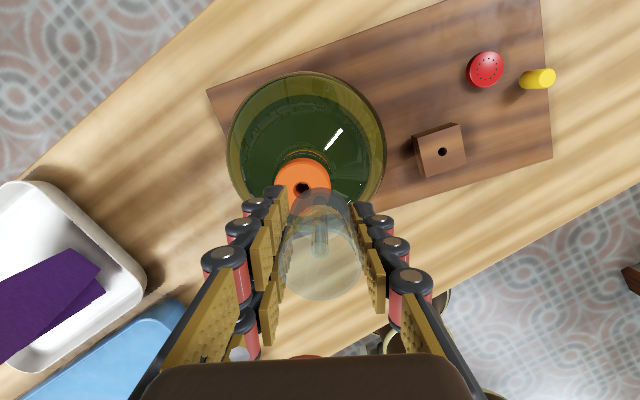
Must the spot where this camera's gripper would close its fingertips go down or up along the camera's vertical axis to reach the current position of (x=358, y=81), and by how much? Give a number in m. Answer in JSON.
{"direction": "up", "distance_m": 0.183}

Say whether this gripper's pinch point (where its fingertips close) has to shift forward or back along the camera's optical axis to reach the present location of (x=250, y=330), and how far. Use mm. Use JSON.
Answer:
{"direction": "back", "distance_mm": 59}

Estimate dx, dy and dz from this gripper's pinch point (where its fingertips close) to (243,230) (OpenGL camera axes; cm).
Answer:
(-3.0, 0.6, 4.7)

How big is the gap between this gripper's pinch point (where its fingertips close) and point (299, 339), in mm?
495

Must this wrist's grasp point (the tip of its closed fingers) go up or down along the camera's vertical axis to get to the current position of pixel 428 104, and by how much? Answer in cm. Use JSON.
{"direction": "up", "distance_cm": 15.4}

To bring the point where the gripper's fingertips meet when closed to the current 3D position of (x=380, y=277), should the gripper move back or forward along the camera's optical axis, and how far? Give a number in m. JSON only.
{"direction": "back", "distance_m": 0.057}

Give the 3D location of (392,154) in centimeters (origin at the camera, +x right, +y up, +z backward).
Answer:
(10.9, 6.9, -46.3)

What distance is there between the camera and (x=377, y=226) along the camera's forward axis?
149 mm

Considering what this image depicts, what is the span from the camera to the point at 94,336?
0.584m

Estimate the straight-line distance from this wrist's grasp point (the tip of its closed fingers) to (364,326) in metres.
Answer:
0.480

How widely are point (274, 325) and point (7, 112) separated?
1744mm

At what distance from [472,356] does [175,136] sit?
1916mm

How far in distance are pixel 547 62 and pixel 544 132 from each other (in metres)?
0.097

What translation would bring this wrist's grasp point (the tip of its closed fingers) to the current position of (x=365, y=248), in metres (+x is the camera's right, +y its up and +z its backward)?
(0.020, -0.004, 0.032)

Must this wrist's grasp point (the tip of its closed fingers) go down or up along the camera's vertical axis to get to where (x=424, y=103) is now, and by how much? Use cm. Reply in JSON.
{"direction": "up", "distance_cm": 15.6}

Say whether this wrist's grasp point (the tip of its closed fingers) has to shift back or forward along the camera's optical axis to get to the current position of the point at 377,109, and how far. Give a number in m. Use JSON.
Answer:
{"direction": "forward", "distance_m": 0.273}

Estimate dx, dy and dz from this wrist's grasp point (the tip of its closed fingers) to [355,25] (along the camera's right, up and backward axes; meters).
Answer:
(0.048, 0.254, -0.248)

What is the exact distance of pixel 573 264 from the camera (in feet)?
5.015

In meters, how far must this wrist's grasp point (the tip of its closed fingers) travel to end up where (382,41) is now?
0.346

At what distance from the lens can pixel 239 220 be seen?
128 mm
